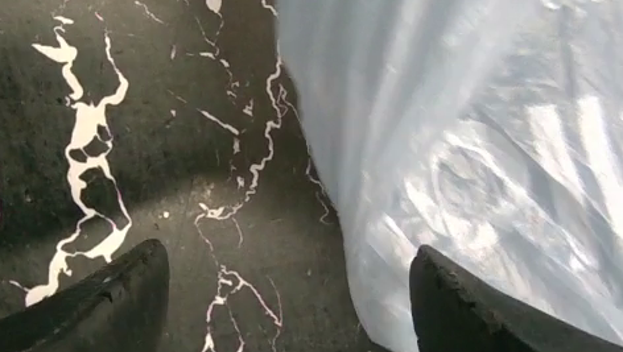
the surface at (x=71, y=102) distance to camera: 19.6 centimeters
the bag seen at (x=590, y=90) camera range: 20.2 centimeters
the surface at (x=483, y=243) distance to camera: 19.5 centimeters
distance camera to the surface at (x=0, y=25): 18.2 centimeters
